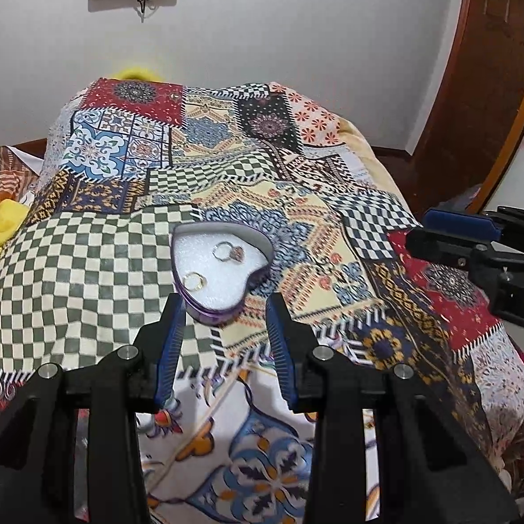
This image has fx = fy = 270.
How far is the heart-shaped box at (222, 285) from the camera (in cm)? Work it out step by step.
Real size ≈ 10.1 cm
Edges: (222, 221), (222, 323)
Size in pixels = 323 − 221 = 102 px
Depth = focal length × real size / size in pixels = 270 × 10.1 / 102 = 26.7 cm
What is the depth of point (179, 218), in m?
0.305
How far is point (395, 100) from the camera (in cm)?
152.7
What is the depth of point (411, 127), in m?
1.729
